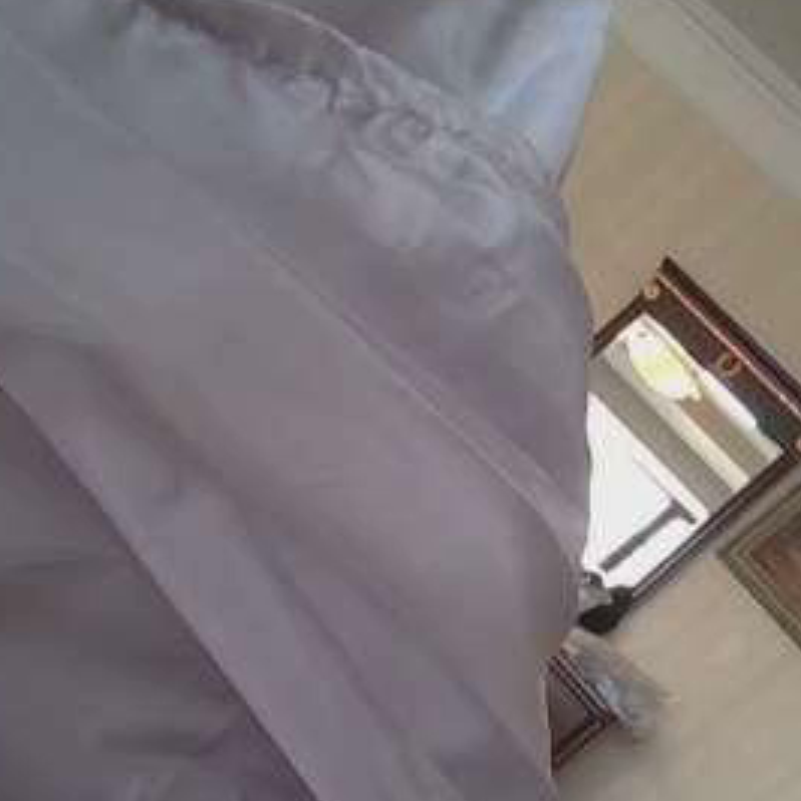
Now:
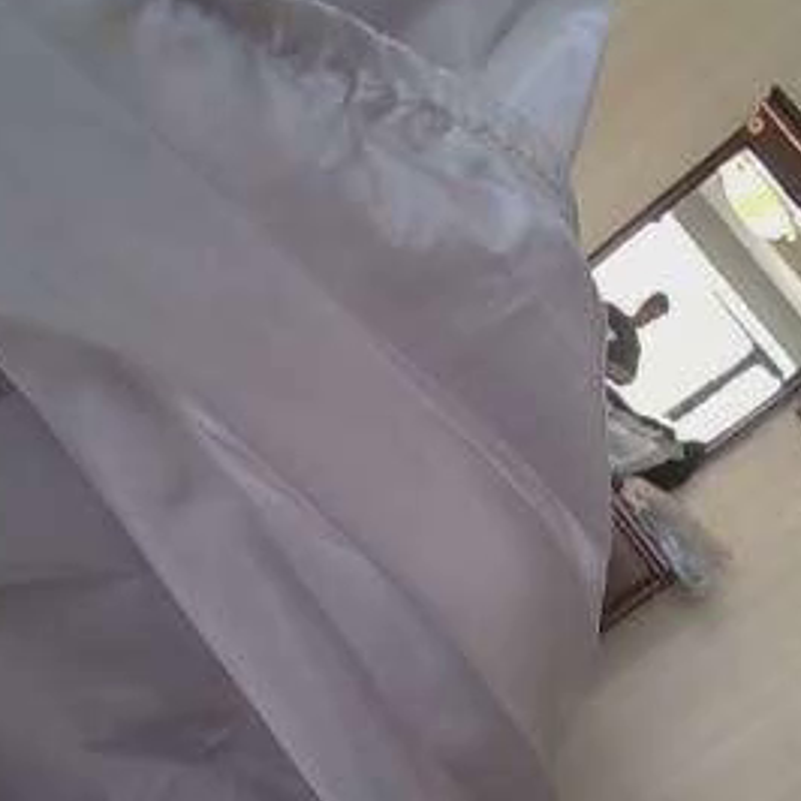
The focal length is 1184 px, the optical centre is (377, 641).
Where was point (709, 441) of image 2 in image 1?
[635, 585]
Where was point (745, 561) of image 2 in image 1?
[681, 699]
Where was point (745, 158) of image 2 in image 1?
[644, 323]
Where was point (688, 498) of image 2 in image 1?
[620, 641]
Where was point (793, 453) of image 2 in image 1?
[717, 593]
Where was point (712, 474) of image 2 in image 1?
[641, 617]
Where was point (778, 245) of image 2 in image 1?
[683, 403]
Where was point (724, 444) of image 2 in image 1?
[649, 588]
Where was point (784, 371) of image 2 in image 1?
[700, 518]
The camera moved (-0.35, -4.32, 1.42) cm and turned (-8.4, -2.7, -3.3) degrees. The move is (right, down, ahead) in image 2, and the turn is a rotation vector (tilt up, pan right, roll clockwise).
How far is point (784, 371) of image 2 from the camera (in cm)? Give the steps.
In image 1: (700, 518)
Lens distortion: small
Corrected for the turn = (700, 518) rotated by (8.4, 2.7, 3.3) degrees = (782, 357)
Shift in y = 357 − 371 = -14 px
Pixels from centre = 357 − 641 = -284 px
Depth = (focal length × move down − pixels from centre × move ahead) / shift = (1184 × (-4.32) − (-284) × 1.42) / (-14) = (-5114.88 − (-403.28)) / (-14) = -4711.6 / (-14) = 336.5 cm
